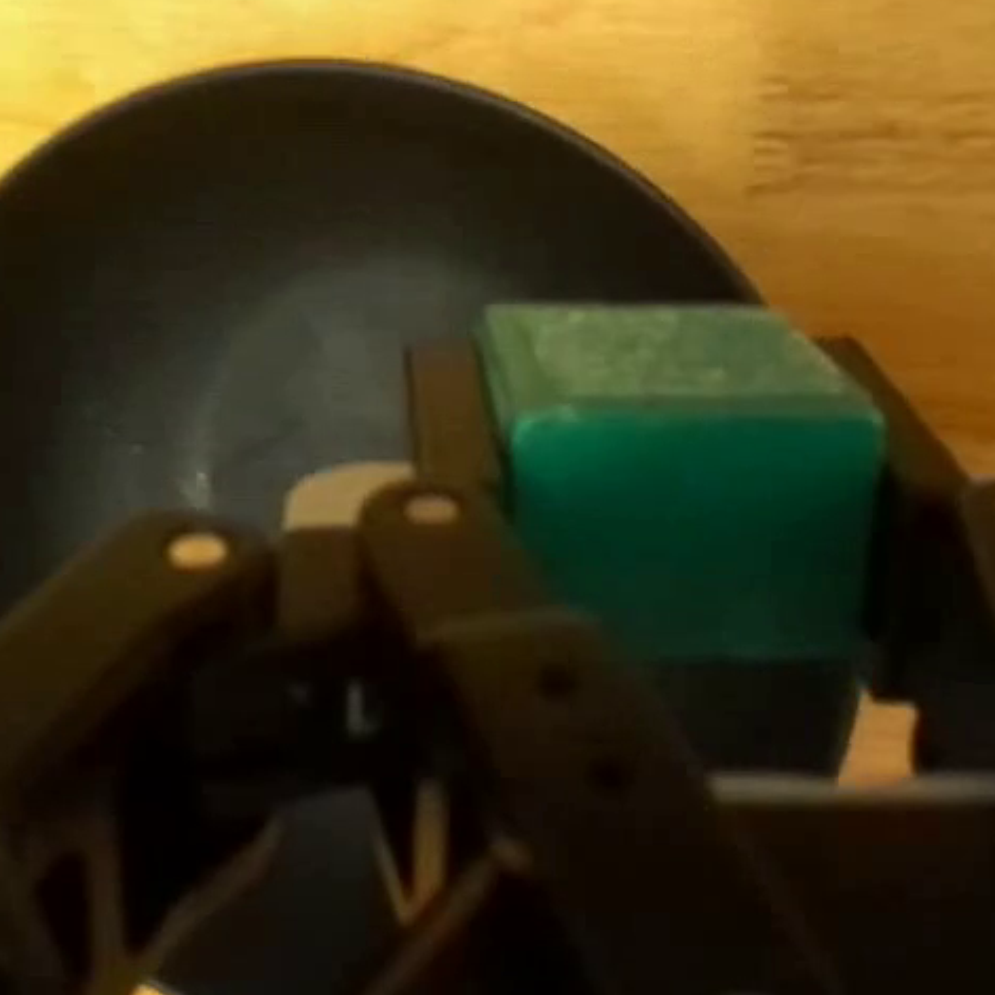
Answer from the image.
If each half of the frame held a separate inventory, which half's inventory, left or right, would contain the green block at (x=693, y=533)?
right

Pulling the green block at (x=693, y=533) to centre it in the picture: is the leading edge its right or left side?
left

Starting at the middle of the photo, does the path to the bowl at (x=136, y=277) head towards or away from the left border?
towards

